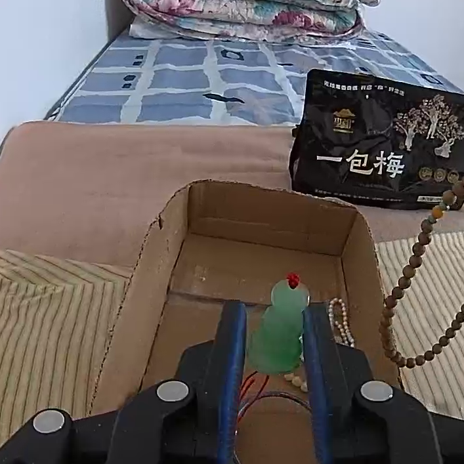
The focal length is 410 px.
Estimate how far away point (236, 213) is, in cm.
38.0
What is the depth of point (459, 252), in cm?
43.0
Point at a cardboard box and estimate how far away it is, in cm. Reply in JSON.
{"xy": [220, 243], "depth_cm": 38.5}
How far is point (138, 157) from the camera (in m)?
0.503
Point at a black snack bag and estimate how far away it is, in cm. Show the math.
Position in the image: (380, 142)
Edges: (375, 205), (398, 82)
Span in pixels = sqrt((398 - 375)^2 + (205 - 82)^2) = 125 px
Actual span: about 15.0 cm
Distance from the camera = focal length * actual span / span in pixels = 410 * 15.0 / 125 = 49.2 cm
